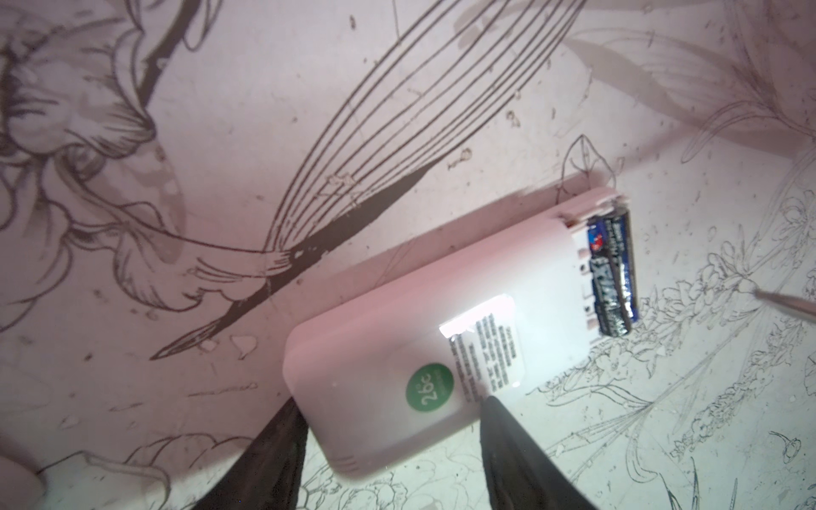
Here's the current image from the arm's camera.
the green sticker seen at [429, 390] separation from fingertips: 2 cm.
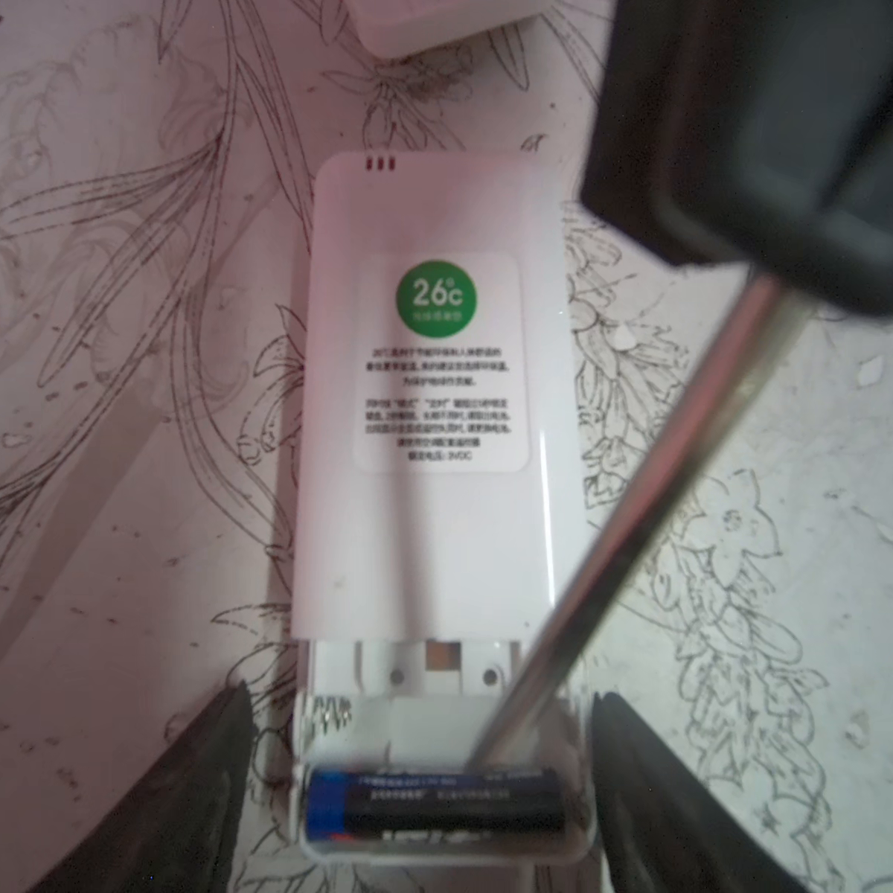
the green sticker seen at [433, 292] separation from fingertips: 8 cm.
